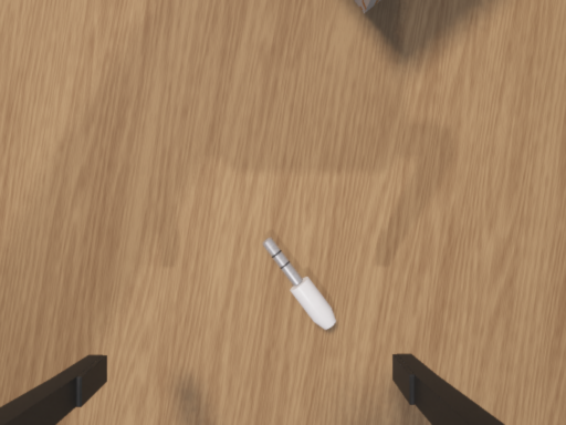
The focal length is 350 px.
The lateral correction needed for the plug at (302, 288) is to the right.
In the photo, point (430, 12) is found to the right of the gripper.
The left/right displacement of point (483, 153) relative to the tool tip is 12.8cm to the right.
With respect to the fingers, point (2, 104) is located on the left.
